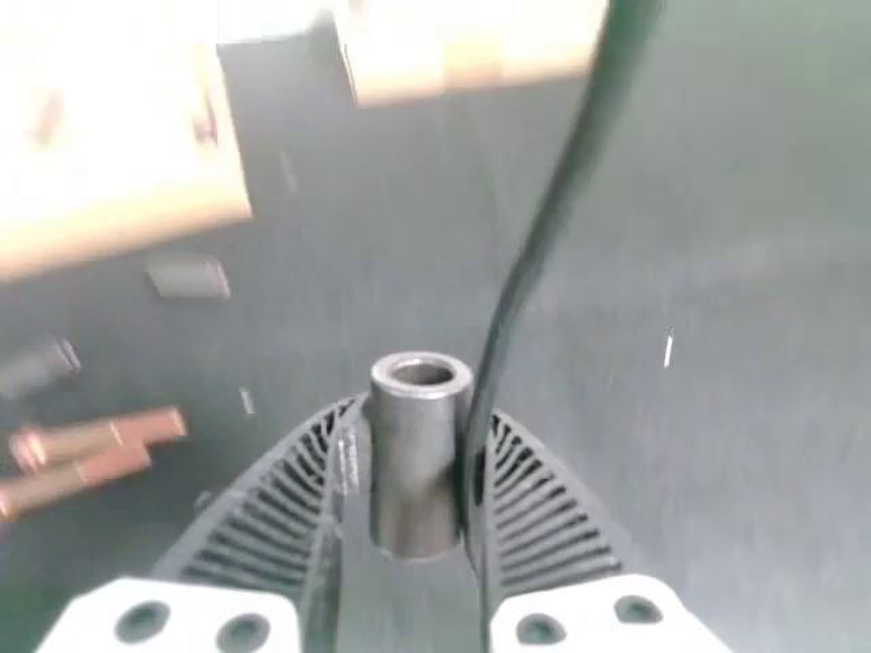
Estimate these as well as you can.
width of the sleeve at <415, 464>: 17 mm
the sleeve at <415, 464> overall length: 42 mm
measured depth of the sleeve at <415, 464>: 117 mm
